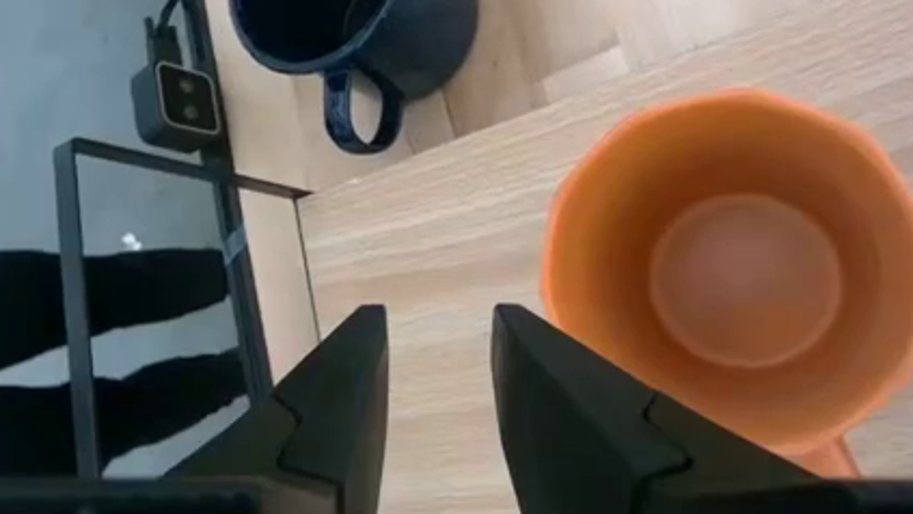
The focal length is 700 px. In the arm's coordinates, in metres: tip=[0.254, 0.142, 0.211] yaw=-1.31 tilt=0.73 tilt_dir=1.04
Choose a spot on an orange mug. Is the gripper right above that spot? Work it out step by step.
Orange mug: at (743, 286)
Where the gripper would land: (658, 317)
Error right in the picture ~ 0.026 m
Error up in the picture ~ 0.011 m
Picture right, in the arm's axes = (cos(yaw), sin(yaw)) = (cos(-1.31), sin(-1.31)) = (0.258, -0.966)
Picture up, in the arm's axes = (-sin(yaw), cos(yaw)) = (0.966, 0.258)
Move = error right * picture right + error up * picture up = 0.026 * (0.258, -0.966) + 0.011 * (0.966, 0.258) = (0.017, -0.022) m
New position = tip + move = (0.254, 0.142) + (0.017, -0.022) = (0.271, 0.120) m
Length of the move = sqrt(0.017**2 + (-0.022)**2) = 0.028 m
Lined up (within 0.02 m)? 0.028 >= 0.02, so no
